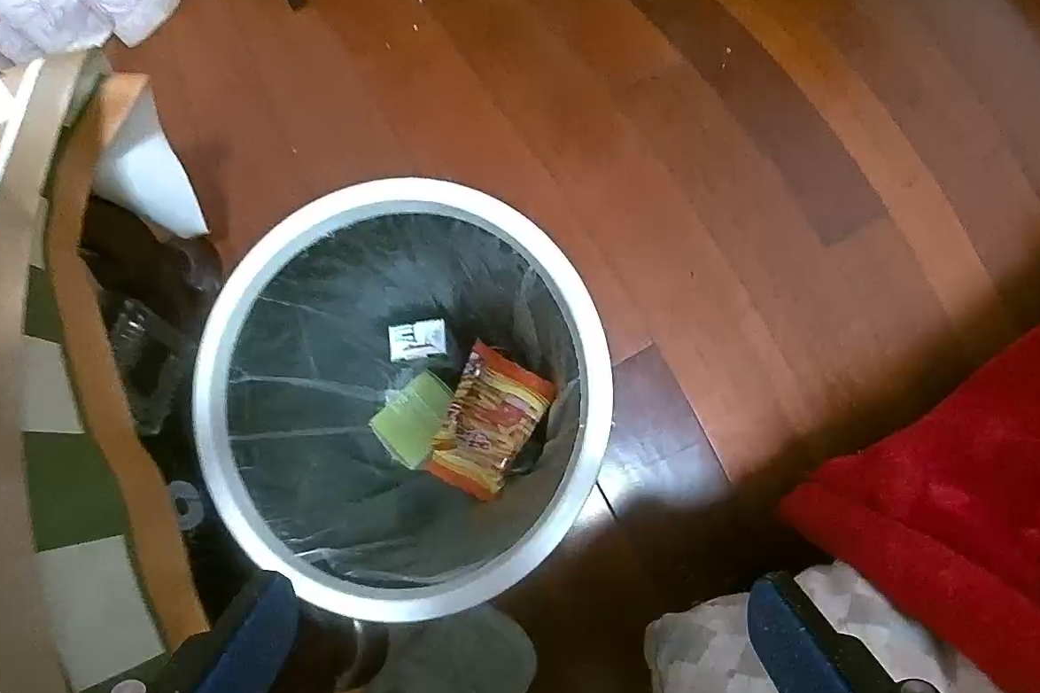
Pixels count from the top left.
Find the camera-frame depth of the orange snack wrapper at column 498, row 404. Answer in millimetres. 431
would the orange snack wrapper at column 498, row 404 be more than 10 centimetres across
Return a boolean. false
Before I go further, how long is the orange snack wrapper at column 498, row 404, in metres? 0.108
